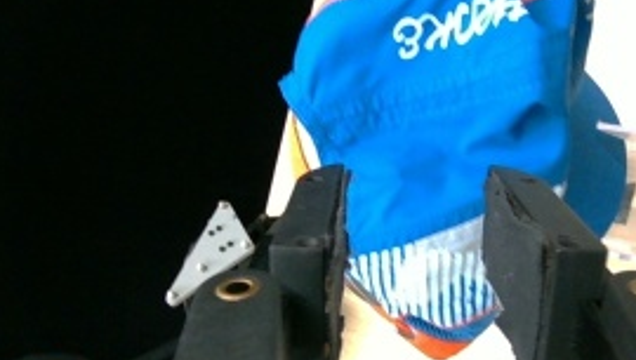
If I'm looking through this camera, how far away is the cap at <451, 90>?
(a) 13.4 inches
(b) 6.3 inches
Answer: b
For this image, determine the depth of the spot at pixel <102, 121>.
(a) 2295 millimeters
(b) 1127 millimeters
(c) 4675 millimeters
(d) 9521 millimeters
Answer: b
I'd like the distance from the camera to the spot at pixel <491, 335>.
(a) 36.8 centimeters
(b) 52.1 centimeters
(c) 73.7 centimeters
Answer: a
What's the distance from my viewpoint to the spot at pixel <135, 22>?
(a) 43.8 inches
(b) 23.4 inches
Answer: a
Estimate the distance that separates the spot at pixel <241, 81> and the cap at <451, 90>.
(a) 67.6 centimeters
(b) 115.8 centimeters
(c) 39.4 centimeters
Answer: b
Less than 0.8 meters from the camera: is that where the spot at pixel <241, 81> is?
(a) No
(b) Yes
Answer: a
